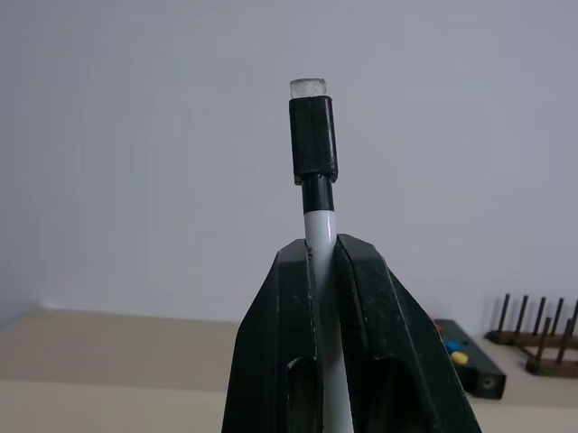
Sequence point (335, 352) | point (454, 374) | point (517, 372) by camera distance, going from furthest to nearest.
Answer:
point (517, 372) > point (335, 352) > point (454, 374)

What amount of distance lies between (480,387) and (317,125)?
529mm

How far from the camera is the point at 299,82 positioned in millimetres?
109

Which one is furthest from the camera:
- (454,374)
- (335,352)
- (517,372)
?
(517,372)

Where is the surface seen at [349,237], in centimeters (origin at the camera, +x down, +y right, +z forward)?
(0.5, 1.6, 9.5)

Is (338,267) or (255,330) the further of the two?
(338,267)

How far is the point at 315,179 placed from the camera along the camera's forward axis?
100 mm

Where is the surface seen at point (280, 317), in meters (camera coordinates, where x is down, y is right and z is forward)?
(0.018, -0.002, 0.064)

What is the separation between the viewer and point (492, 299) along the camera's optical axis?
27.48 inches

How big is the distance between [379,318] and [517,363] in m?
0.68

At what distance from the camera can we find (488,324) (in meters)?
0.71

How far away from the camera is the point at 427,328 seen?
64 mm

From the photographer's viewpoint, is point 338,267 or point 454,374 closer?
point 454,374

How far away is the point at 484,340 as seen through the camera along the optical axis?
67.1 centimetres

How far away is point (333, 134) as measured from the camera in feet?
0.34

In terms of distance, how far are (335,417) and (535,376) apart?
0.64 metres

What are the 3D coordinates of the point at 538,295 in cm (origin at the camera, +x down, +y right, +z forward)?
(15.3, 50.3, 70.7)

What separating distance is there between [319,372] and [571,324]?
0.82 metres

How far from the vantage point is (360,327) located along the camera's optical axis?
0.206 ft

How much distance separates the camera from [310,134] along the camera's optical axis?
0.10 m

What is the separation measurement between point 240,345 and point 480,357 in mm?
573

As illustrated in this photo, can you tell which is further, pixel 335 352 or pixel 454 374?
pixel 335 352
